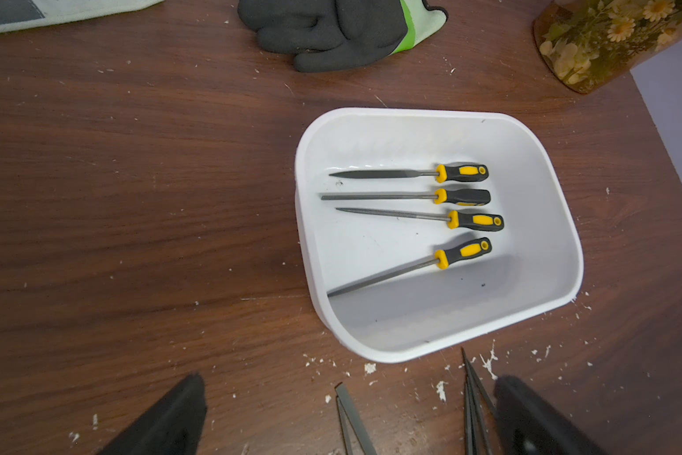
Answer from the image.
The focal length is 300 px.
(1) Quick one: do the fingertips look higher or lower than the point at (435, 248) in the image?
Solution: In the image, the fingertips appear lower than the point at (435, 248).
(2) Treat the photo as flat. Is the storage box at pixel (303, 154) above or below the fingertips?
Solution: The storage box at pixel (303, 154) appears above the fingertips in the photo.
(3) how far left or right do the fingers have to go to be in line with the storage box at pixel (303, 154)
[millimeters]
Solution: Around 28 mm to the left.
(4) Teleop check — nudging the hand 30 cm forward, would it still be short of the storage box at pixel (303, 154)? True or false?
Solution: False
